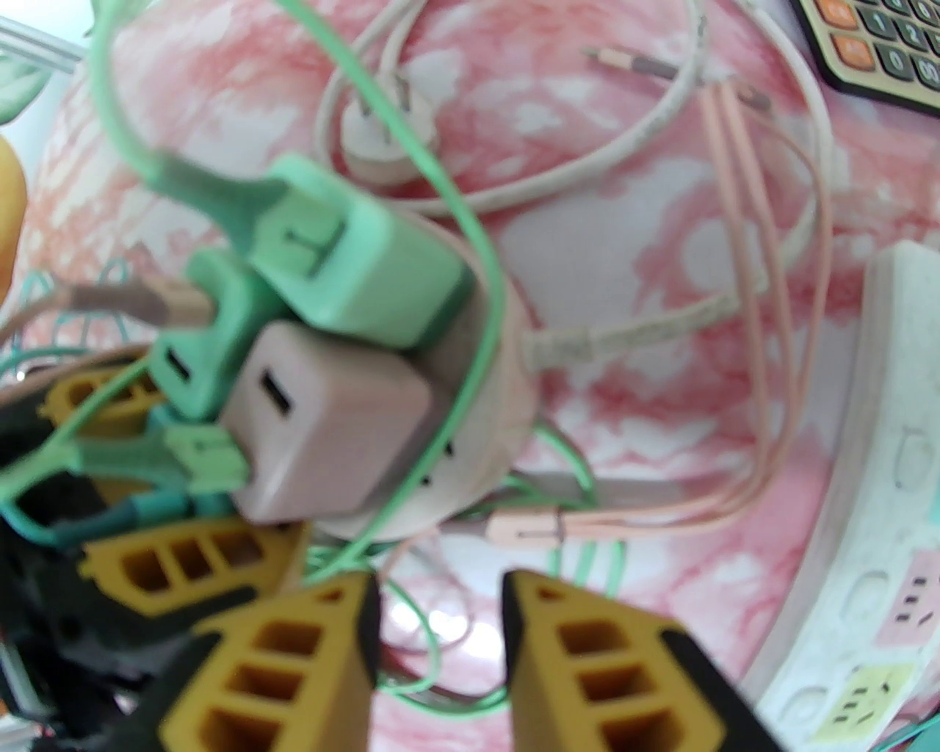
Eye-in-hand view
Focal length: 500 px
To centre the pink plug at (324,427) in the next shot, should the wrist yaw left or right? Left
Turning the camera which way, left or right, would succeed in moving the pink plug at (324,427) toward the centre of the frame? Left
